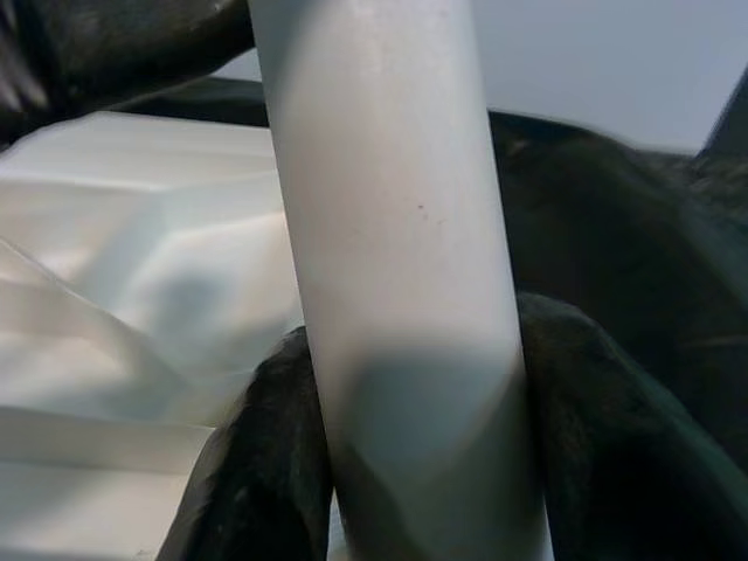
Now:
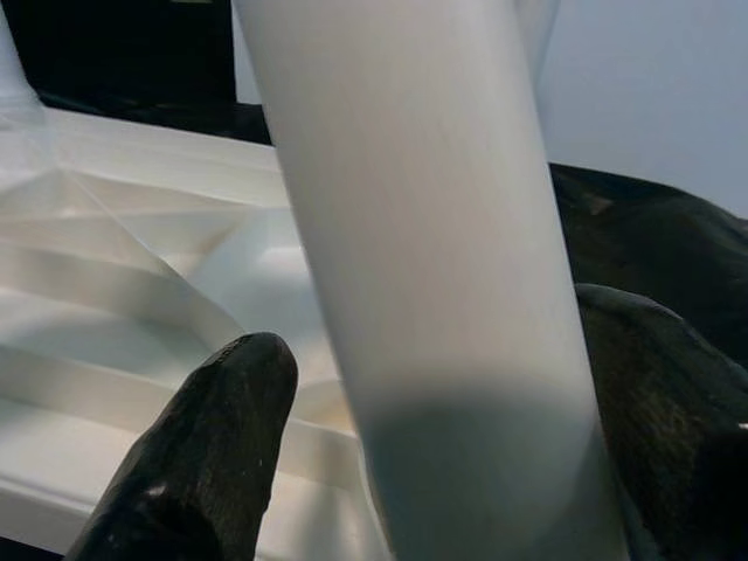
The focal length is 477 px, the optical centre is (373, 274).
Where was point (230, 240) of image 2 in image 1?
[123, 233]
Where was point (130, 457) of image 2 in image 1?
on the gripper
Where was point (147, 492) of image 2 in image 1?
on the gripper
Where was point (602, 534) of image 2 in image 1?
out of view
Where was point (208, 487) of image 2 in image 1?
on the gripper
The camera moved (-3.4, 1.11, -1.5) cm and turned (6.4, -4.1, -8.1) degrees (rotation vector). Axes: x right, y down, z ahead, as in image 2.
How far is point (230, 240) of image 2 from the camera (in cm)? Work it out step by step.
In image 1: (123, 233)
Lens distortion: small
With the camera's turn undone = (123, 233) rotated by (-6.4, 4.1, 8.1) degrees = (171, 256)
Shift in x = 171 - 230 = -59 px
Pixels from centre = 171 - 373 = -202 px
Depth = (focal length · move right - pixels from centre · move ahead) / shift = (477 · (-3.4) - (-202) · (-1.5)) / (-59) = (-1621.8 - 303) / (-59) = -1924.8 / (-59) = 32.6 cm
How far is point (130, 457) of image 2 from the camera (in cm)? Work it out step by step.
In image 1: it moves with the camera, so can't triangulate
Estimated depth ≈ 6.3 cm
